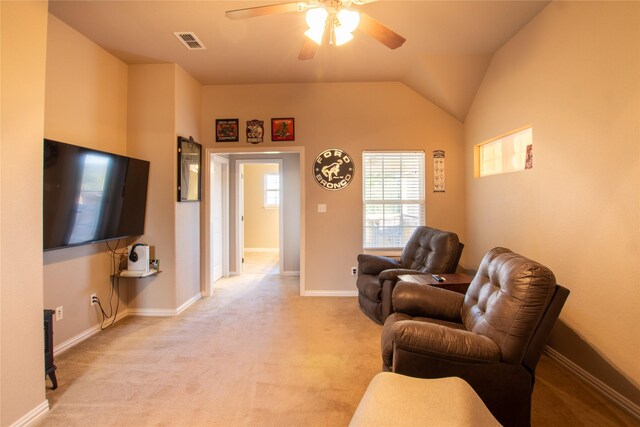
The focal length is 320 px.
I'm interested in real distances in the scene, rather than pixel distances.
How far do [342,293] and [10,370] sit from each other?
3252 millimetres

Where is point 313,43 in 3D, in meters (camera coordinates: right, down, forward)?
(-0.04, -1.15, 2.17)

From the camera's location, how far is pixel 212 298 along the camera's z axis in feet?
13.9

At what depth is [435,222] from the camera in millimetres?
4258

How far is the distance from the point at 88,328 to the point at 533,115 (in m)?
4.53

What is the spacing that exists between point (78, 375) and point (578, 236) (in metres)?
3.80

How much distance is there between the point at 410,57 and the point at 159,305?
3951mm

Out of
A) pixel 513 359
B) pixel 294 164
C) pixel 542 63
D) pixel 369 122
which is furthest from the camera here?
pixel 294 164

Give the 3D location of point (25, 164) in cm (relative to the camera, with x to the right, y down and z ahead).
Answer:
(-168, -28, 182)

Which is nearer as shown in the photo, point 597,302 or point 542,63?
point 597,302

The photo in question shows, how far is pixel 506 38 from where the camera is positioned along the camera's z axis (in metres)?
3.08

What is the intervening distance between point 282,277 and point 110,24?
400cm

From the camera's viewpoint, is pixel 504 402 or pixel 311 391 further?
pixel 311 391

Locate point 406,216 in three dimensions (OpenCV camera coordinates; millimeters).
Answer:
(1176, 41, 4340)

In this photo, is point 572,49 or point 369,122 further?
point 369,122

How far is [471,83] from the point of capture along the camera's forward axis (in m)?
3.70

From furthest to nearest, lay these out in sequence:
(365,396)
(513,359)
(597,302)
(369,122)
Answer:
(369,122) → (597,302) → (513,359) → (365,396)

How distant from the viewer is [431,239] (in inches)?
137

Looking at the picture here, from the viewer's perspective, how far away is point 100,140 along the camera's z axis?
3223mm

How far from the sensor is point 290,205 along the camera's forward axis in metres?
5.56

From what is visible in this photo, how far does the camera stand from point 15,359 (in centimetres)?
176

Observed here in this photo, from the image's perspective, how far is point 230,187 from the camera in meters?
5.45

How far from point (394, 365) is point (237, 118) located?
3676mm
